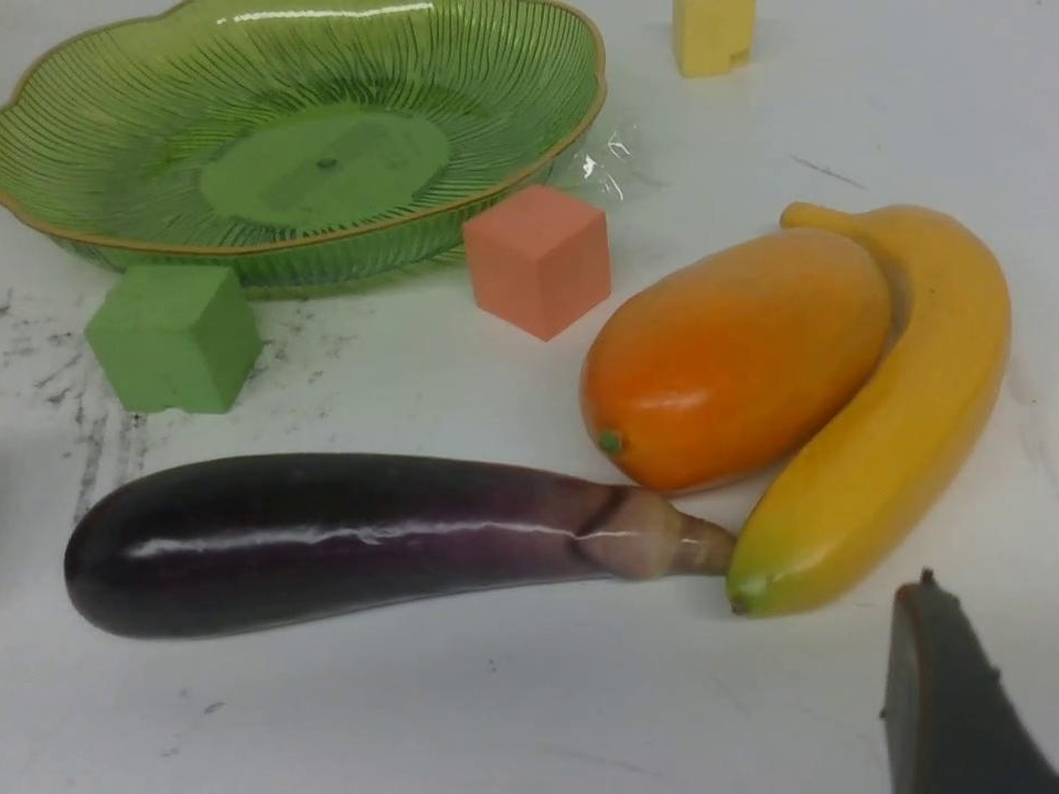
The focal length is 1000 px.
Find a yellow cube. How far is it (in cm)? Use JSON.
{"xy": [713, 36], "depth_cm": 47.9}
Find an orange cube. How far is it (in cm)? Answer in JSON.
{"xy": [539, 258], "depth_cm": 32.5}
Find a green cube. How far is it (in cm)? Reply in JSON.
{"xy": [172, 335], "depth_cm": 30.3}
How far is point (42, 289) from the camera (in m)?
0.380
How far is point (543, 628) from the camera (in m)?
0.261
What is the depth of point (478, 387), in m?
0.332
